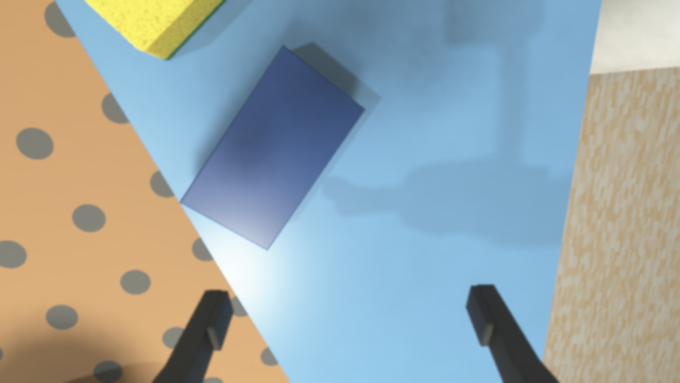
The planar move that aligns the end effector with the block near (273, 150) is 0.037 meters to the left and 0.021 meters up.
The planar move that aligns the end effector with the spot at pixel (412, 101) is 0.042 meters to the right and 0.029 meters up.
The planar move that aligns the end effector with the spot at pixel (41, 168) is 0.161 meters to the left and 0.009 meters up.
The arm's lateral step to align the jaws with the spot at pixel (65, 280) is 0.162 meters to the left.
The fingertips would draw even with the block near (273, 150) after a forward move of 0.075 meters.
